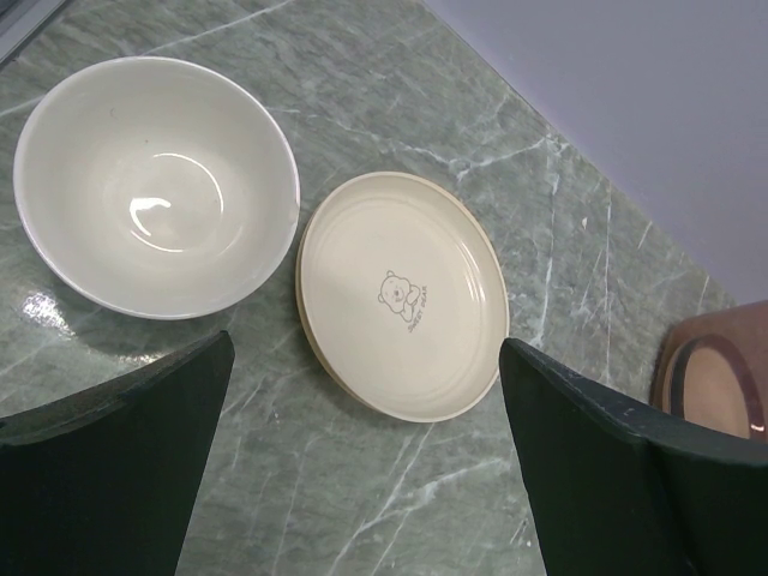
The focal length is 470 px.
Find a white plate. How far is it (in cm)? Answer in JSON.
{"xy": [403, 309], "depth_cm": 38.0}
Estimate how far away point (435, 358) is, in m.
0.385
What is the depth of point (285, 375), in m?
0.335
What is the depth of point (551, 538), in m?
0.103
